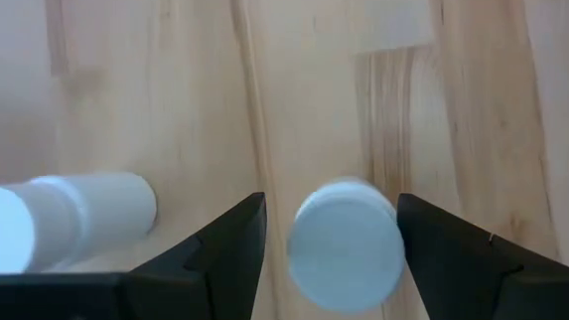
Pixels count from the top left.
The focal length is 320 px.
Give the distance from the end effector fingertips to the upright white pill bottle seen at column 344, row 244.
Approx. 1.4 centimetres
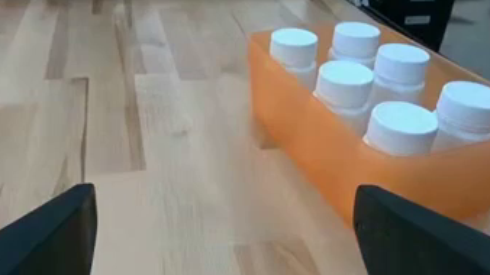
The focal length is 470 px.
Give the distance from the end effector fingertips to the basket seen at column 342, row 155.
Approx. 19.5 centimetres
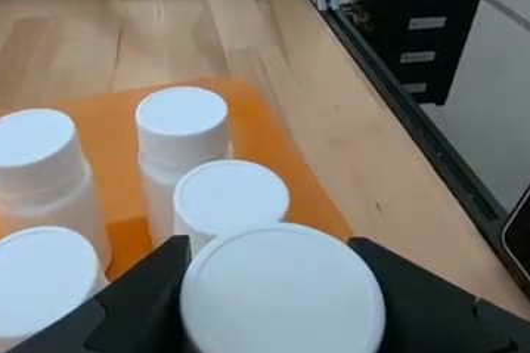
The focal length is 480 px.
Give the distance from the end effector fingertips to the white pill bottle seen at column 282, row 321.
Approx. 3.2 centimetres
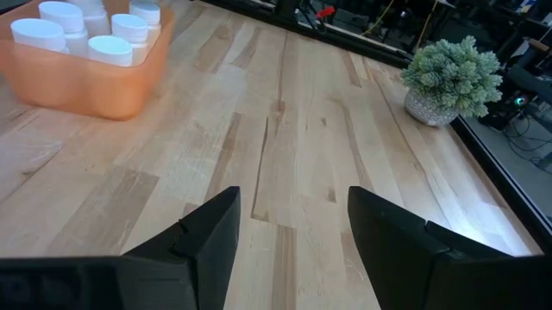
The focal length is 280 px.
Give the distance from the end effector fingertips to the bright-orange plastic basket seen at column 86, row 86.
Approx. 25.7 centimetres
